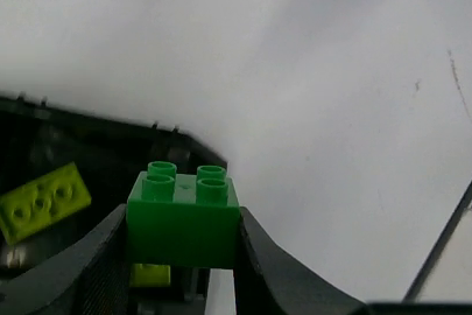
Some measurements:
**The green lego located at column 181, row 215 less wide than 0.5 inches?**
Nope.

**How far from the camera would you say the green lego located at column 181, row 215 is? Give it in inches.**
5.1 inches.

